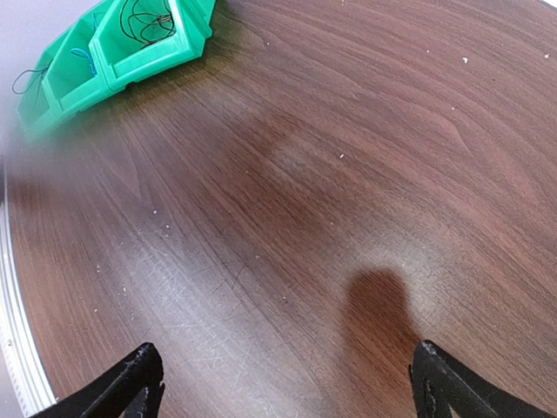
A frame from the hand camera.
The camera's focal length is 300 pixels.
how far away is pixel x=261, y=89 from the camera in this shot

242mm

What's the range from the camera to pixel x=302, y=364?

167mm

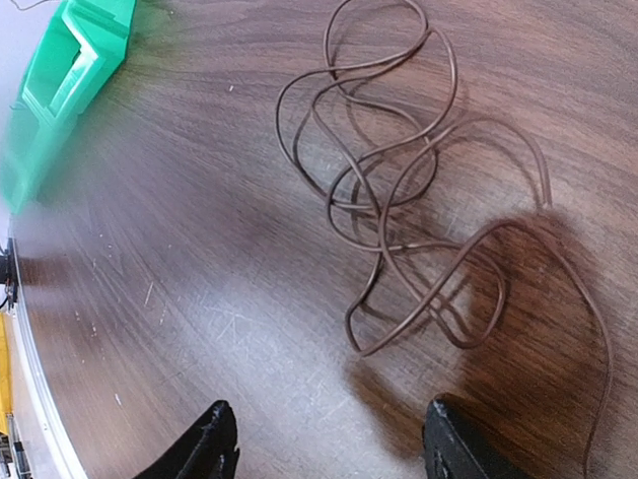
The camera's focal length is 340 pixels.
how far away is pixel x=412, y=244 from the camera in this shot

104mm

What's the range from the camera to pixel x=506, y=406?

82mm

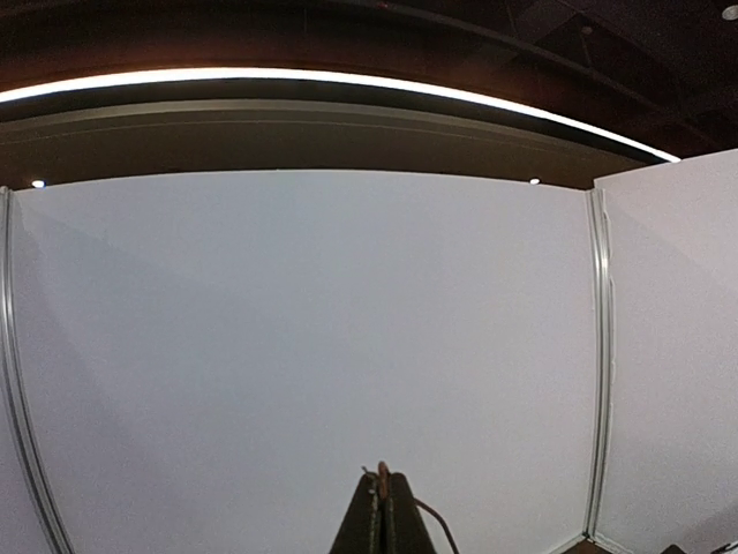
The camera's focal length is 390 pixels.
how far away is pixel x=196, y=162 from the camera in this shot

2677mm

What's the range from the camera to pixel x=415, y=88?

2352mm

